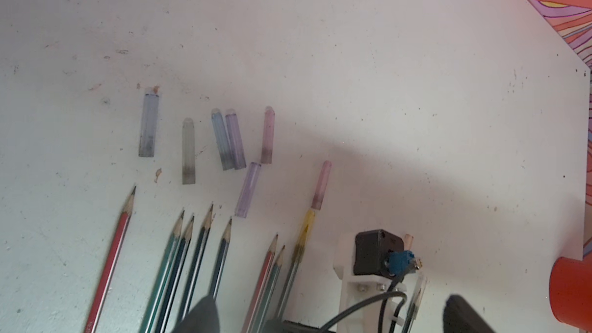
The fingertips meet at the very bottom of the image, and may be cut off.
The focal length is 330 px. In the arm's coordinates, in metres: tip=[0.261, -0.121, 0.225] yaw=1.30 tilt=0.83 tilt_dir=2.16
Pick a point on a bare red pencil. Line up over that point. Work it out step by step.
Bare red pencil: pixel (127, 209)
Going straight down, the gripper lands at: (181, 226)
Offset right in the image ≈ -0.038 m
Offset up in the image ≈ 0.014 m
Image right, in the arm's axes = (cos(yaw), sin(yaw)) = (cos(1.30), sin(1.30)) = (0.267, 0.964)
Image up, in the arm's axes = (-sin(yaw), cos(yaw)) = (-0.964, 0.267)
Move = offset right × image right + offset up × image up = -0.038 × (0.267, 0.964) + 0.014 × (-0.964, 0.267) = (-0.024, -0.033) m
New position = tip + move = (0.261, -0.121) + (-0.024, -0.033) = (0.237, -0.154) m
Distance to move = √((-0.024)² + (-0.033)²) = 0.041 m
Lined up to begin with (within 0.02 m)? 0.041 ≥ 0.02, so no
